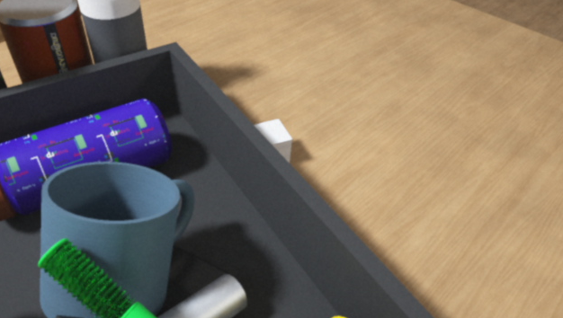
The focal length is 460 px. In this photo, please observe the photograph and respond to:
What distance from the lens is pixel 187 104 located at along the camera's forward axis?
1.496 ft

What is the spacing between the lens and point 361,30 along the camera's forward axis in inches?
25.43

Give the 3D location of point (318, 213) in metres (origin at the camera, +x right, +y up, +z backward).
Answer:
(0.025, -0.036, -0.308)

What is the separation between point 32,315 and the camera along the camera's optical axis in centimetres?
31.7

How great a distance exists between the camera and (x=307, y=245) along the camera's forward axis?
1.106 ft

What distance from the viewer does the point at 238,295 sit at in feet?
1.003

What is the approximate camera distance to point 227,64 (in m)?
0.565

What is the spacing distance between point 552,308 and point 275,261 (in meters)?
0.210

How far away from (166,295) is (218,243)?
62mm

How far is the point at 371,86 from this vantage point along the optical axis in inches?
21.58

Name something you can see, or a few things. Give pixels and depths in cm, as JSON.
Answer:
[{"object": "bolt", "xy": [129, 317], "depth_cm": 22.7}, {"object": "mug", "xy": [113, 242], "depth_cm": 24.9}, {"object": "bottle", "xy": [109, 2], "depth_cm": 40.6}]

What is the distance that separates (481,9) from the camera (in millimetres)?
2088

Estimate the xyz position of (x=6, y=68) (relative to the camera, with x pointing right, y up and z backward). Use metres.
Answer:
(-0.328, 0.108, -0.531)

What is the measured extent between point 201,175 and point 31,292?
0.545ft
